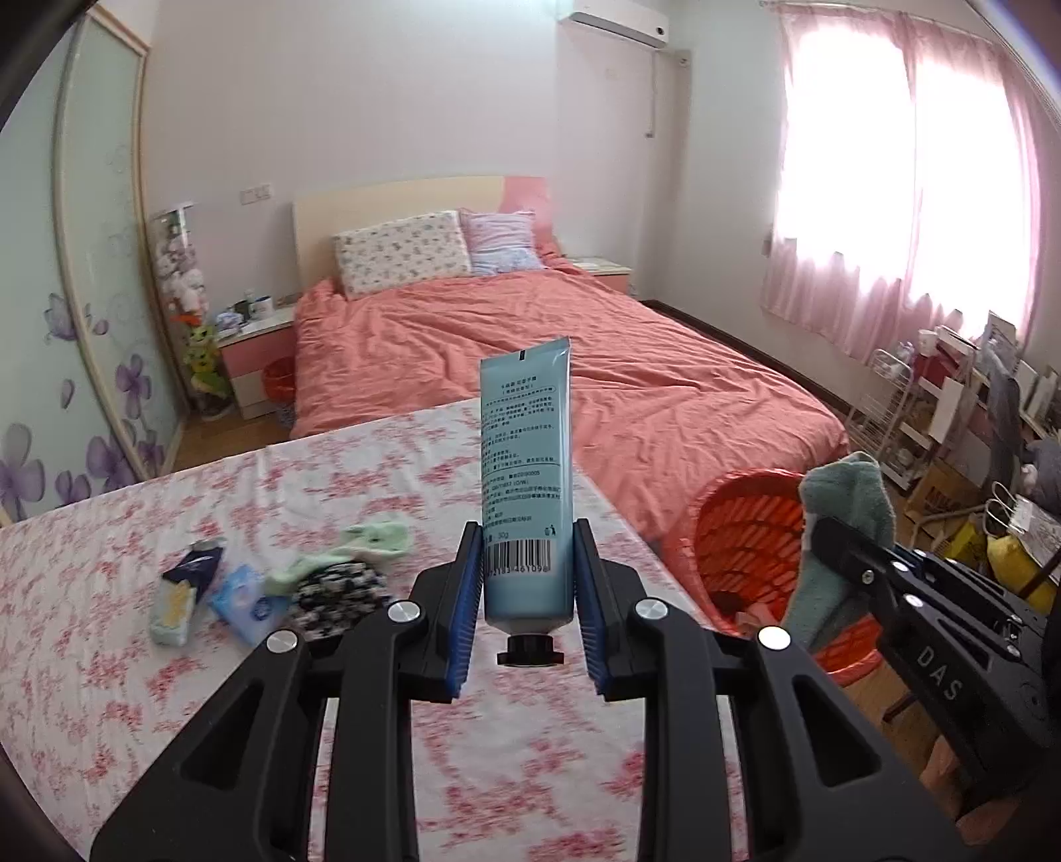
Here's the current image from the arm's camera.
### quick check: the light green sock at (362, 548) or the orange basket at (743, 524) closer to cam?
a: the light green sock b: the orange basket
a

### The blue packet at (246, 597) or the pale blue tube at (526, 485), farther from camera?
a: the blue packet b: the pale blue tube
a

### Width of the pale blue tube at (526, 485) greater than 5 cm?
a: Yes b: No
b

